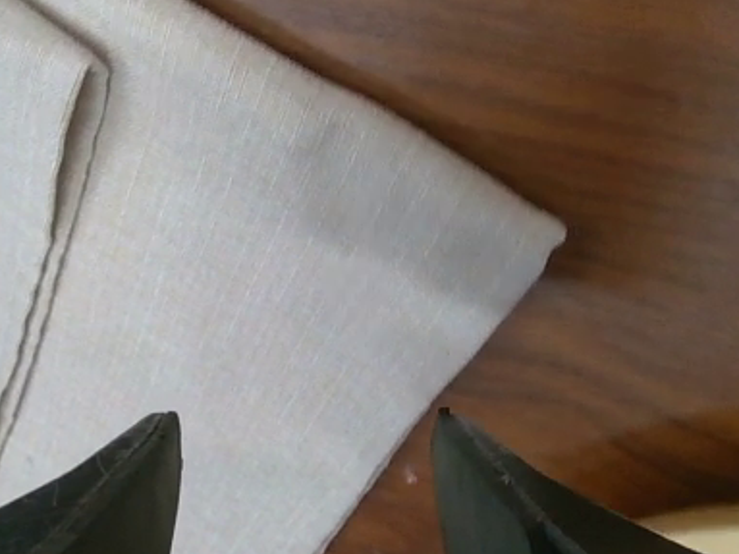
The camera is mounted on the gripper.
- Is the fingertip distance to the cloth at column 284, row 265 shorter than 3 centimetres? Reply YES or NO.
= NO
